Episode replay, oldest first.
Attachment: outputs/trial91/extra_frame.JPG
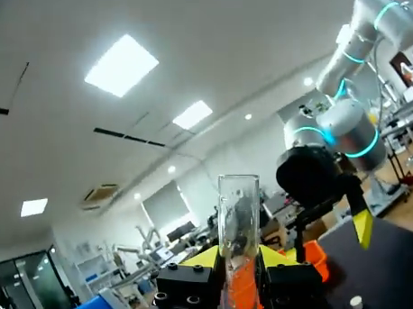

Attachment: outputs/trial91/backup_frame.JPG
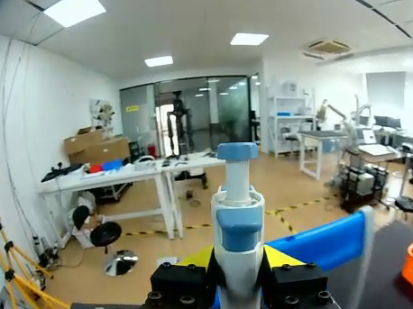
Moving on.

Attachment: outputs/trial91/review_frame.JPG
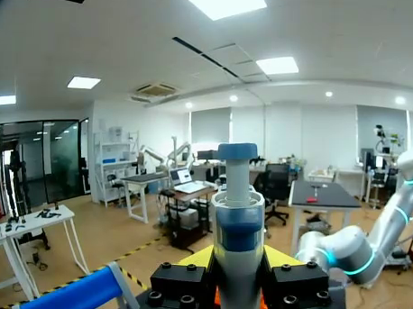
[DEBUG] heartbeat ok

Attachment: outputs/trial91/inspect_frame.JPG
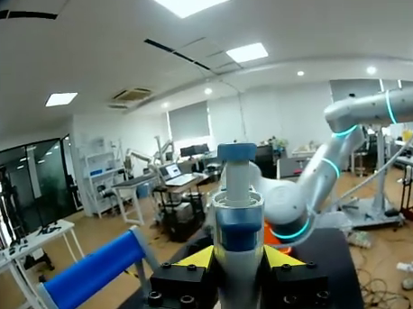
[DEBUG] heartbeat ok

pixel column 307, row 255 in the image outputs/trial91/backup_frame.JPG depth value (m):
0.18
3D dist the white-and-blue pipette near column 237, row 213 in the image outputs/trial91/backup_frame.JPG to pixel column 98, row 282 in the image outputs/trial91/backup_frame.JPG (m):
1.83
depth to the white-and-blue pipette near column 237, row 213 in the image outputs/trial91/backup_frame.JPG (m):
0.09
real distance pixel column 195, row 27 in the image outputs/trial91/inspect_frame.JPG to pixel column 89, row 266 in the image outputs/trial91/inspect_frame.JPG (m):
2.47
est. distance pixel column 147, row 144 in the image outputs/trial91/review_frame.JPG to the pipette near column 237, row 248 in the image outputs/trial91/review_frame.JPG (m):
5.61
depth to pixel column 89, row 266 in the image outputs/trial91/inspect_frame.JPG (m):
0.28
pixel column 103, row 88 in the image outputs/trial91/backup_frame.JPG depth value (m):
4.12
